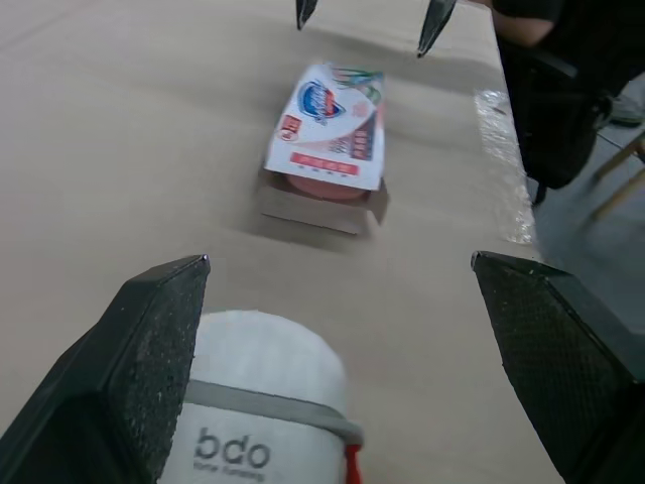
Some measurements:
Please report the distance between the lens and pixel (506, 150). Answer in centimeters.
29.7 cm
How far is pixel (158, 300) from me, looking through this camera (centimeters)?
7.3 cm
Tell me how far into the scene pixel (440, 93) sits, measured from the camera. Answer in centimeters.
34.1 cm
How far off is pixel (590, 416) from whoever took this picture (centimeters)?
6.2 cm
how far pixel (158, 300) from pixel (637, 412)
Answer in centimeters.
7.8 cm
Give the depth of pixel (187, 362) relative to the camera. Answer in centimeters.
9.6 cm
